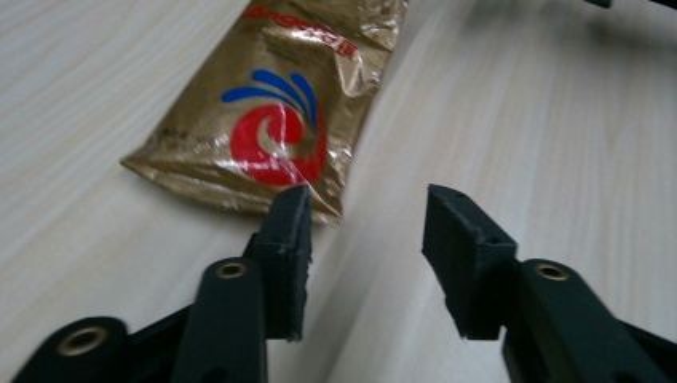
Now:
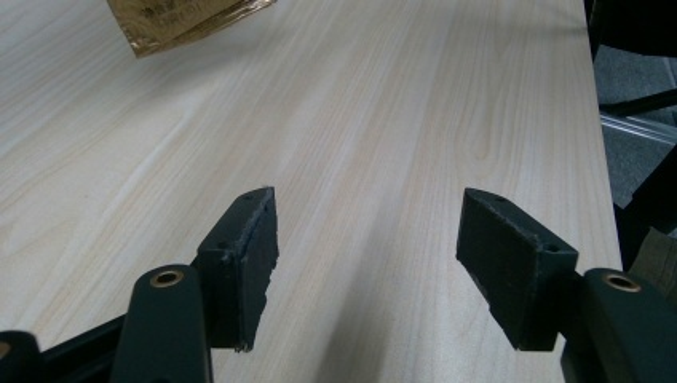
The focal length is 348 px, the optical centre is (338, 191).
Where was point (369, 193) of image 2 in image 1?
[461, 346]
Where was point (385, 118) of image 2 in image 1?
hidden
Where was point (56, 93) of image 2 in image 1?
[86, 160]
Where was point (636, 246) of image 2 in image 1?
out of view
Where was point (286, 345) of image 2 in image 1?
out of view
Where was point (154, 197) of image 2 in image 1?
hidden
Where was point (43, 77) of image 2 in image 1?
[73, 135]
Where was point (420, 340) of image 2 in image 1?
out of view
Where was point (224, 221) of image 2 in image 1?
on the gripper
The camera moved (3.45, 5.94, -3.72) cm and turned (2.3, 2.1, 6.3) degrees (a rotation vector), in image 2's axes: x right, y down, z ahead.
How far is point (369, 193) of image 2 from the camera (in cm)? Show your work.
Match in image 1: (461, 346)
Lens distortion: small
Without the rotation = (461, 346) rotated by (-2.3, -2.1, -6.3) degrees = (466, 347)
Parallax in y = 347 - 193 = 154 px
Pixels from centre = 347 - 191 = 156 px
Depth = (focal length * move down - pixels from centre * move ahead) / parallax = (348 * 5.94 - 156 * (-3.72)) / 154 = (2067.12 - (-580.32)) / 154 = 2647.44 / 154 = 17.2 cm
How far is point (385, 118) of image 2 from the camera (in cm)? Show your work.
Match in image 1: hidden, so can't triangulate
Depth ≈ 20.1 cm
